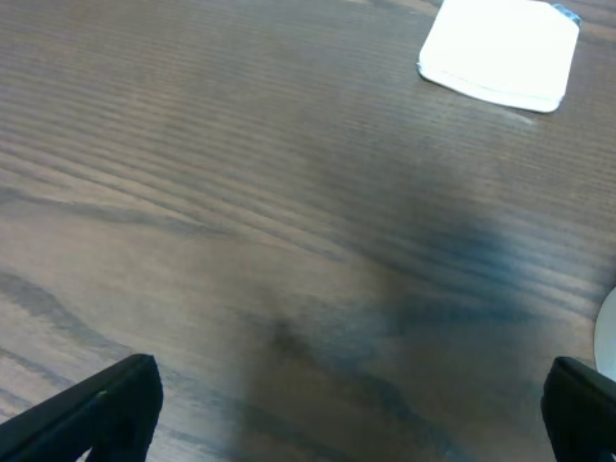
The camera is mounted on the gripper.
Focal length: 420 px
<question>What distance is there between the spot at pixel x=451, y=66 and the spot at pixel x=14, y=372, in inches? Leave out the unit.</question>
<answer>10.1</answer>
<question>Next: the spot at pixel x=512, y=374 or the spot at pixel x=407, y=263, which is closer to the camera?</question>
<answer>spot at pixel x=512, y=374</answer>
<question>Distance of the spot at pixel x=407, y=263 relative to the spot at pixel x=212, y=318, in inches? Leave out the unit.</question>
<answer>3.6</answer>
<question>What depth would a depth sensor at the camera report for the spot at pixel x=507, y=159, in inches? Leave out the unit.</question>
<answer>8.1</answer>
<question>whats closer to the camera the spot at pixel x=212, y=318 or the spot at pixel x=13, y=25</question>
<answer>spot at pixel x=212, y=318</answer>
